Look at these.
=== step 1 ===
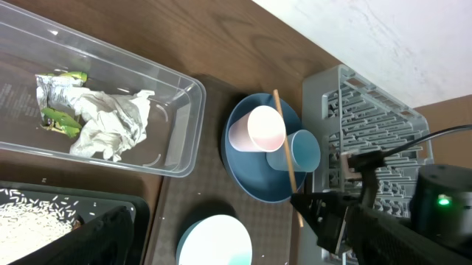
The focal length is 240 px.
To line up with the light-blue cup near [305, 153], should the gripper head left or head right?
right

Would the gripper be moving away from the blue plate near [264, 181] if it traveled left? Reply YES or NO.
YES

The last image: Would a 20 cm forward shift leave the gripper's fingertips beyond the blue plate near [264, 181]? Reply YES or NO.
NO

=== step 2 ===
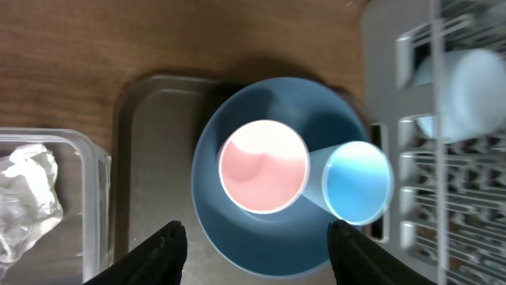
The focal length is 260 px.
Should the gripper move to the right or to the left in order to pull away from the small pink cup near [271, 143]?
left

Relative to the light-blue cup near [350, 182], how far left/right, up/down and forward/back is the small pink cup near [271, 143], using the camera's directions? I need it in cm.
8.7 cm left; 4.2 cm up; 4.4 cm back

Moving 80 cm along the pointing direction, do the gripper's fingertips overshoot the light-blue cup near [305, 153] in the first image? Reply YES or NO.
YES

